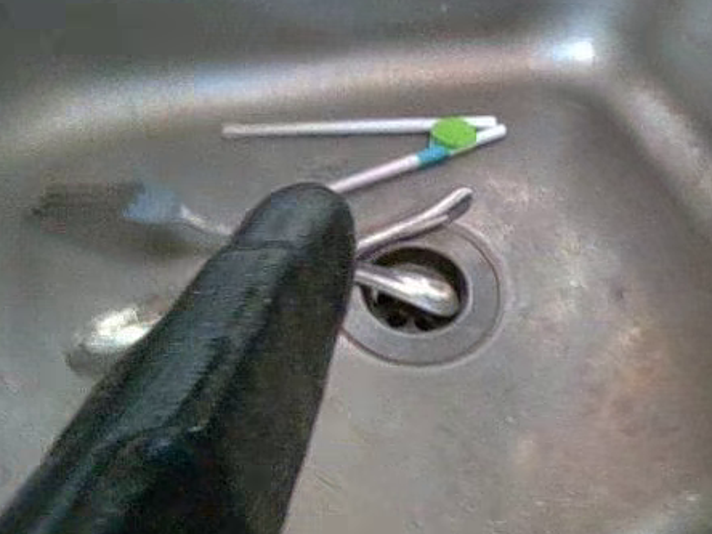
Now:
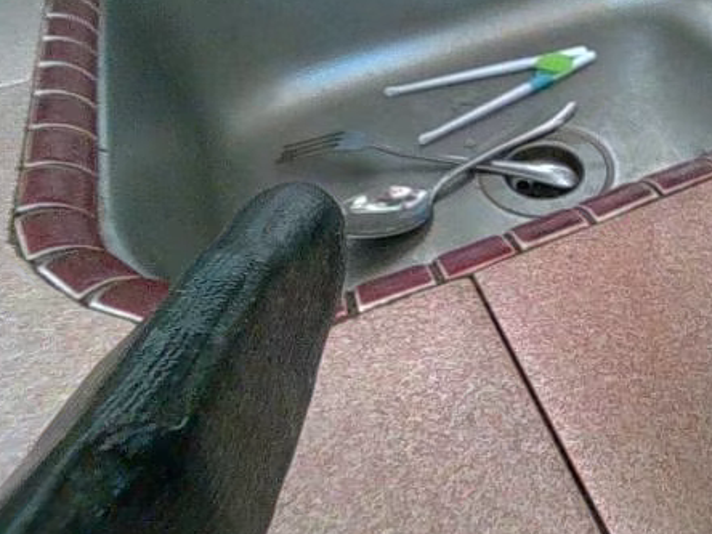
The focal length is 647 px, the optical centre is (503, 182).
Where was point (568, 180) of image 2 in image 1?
[445, 305]
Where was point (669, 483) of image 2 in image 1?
out of view
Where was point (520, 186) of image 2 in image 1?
[379, 305]
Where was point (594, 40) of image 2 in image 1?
[506, 111]
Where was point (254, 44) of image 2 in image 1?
[21, 34]
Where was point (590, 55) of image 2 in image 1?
[500, 129]
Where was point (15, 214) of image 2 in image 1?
out of view
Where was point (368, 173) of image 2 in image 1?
[166, 256]
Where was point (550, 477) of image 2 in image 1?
out of view
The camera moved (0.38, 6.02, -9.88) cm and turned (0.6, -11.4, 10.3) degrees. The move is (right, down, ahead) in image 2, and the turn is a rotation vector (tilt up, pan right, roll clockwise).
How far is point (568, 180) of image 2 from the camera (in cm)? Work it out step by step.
In image 1: (445, 305)
Lens distortion: small
With the camera's turn undone = (445, 305) rotated by (-0.6, 11.4, -10.3) degrees = (597, 310)
Parallax in y = 310 − 180 = 130 px
Pixels from centre = 310 − 182 = 128 px
Depth = (focal length × move down − pixels from centre × move ahead) / parallax = (647 × 6.02 − 128 × (-9.88)) / 130 = (3894.94 − (-1264.64)) / 130 = 5159.58 / 130 = 39.7 cm
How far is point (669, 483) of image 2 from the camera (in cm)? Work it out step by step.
In image 1: out of view, so can't triangulate
Depth by eye ≈ 11.1 cm
